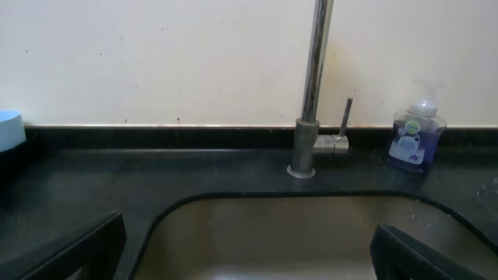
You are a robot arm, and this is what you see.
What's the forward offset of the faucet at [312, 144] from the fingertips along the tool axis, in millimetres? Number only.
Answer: 285
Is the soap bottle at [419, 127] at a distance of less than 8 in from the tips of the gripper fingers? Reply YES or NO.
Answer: NO.
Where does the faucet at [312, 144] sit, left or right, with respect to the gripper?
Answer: right
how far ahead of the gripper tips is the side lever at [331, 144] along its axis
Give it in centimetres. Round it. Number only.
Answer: 30
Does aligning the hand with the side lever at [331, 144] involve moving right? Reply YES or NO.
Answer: YES.
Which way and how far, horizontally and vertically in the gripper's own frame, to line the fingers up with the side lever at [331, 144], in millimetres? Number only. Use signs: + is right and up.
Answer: (132, -128)
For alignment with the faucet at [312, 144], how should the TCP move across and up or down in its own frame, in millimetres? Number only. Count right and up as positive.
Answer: (97, -121)
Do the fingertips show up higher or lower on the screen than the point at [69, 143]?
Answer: Lower.
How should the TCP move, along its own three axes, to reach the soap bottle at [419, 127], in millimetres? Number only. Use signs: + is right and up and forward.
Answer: (283, -106, 321)
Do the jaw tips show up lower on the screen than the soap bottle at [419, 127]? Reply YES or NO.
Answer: YES.
